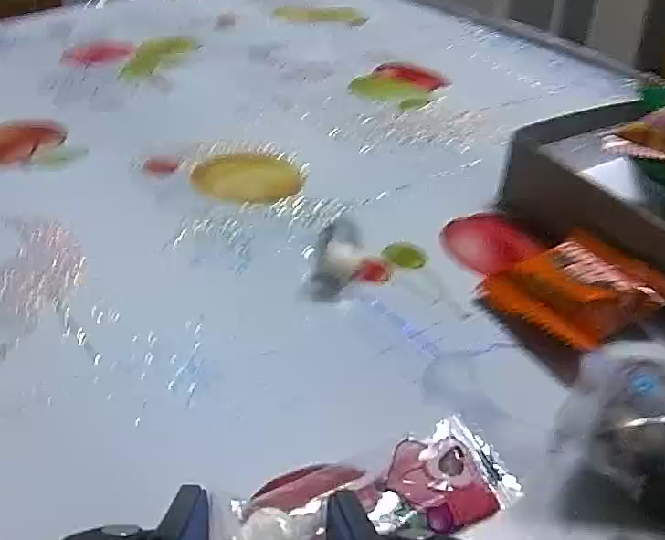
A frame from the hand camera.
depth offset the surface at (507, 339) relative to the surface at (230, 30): -288 mm
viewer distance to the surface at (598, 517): 188 mm
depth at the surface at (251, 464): 192 mm
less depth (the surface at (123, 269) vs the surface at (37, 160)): The surface at (123, 269)
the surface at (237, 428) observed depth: 202 mm
